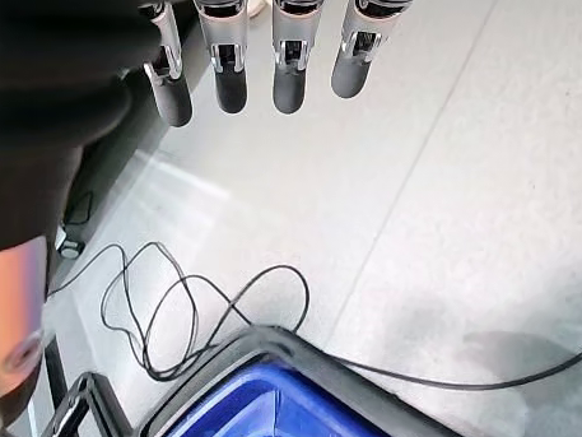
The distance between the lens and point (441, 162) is 23.7 inches.
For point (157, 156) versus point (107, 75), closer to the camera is point (107, 75).
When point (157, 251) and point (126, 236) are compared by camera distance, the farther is point (126, 236).
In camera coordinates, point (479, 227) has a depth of 21.5 inches.
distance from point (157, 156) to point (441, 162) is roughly 40.3 inches
